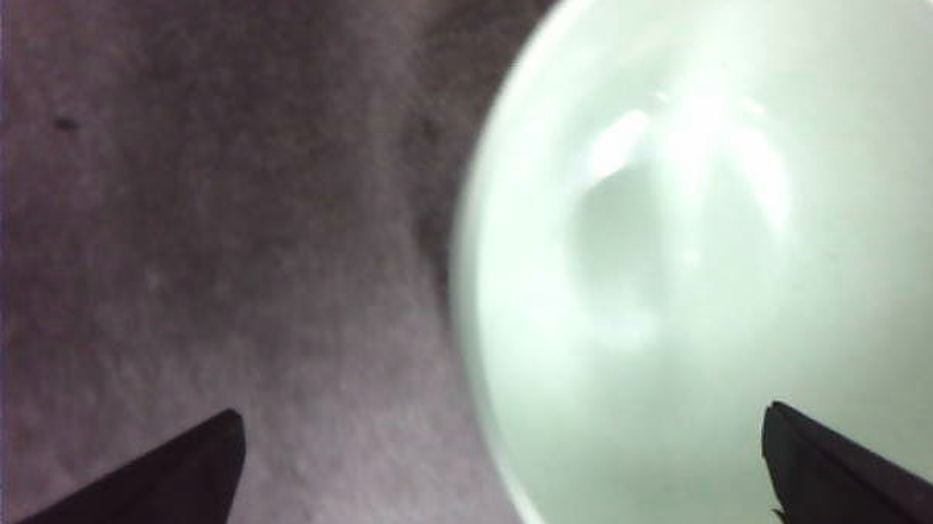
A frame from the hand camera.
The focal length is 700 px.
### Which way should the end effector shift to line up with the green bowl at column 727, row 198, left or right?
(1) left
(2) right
2

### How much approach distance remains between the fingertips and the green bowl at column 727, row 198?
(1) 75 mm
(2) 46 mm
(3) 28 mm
1

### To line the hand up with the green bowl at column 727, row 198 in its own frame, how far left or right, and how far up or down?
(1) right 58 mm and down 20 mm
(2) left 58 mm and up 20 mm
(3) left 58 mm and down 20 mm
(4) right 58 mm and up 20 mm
4

